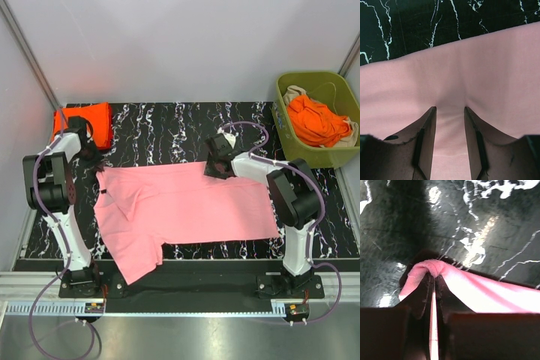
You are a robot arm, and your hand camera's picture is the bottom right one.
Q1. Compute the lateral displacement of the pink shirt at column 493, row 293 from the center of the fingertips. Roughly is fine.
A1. 6 centimetres right

